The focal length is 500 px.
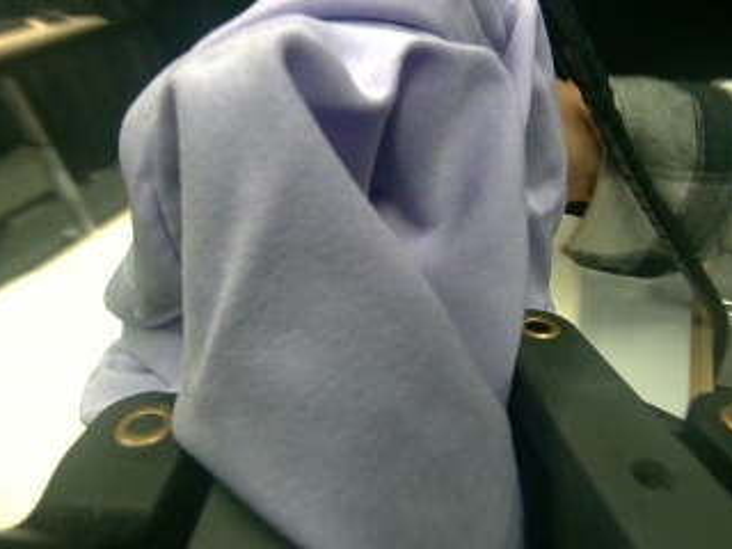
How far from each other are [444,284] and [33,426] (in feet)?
1.129

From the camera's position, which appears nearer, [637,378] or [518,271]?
[518,271]

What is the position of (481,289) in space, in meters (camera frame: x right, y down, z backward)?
(0.017, 0.002, -0.072)

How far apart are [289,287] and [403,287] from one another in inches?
0.56

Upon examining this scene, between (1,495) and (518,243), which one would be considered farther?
(1,495)

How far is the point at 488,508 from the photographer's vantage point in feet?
0.209

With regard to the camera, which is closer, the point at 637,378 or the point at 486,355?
the point at 486,355

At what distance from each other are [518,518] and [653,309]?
325 mm

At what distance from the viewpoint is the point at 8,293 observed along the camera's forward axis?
436mm

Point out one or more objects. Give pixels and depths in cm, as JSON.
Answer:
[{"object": "lavender cloth", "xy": [341, 264], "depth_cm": 6.1}]

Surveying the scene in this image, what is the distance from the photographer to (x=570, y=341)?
7.8cm

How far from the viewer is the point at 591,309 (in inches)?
13.57

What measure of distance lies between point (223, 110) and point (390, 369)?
0.038m

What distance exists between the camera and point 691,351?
30.6 centimetres

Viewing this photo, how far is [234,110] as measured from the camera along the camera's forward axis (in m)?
0.062

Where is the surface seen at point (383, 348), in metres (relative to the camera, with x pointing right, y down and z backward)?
(0.002, 0.009, -0.061)

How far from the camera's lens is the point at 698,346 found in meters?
0.309

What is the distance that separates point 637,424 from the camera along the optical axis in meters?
0.059
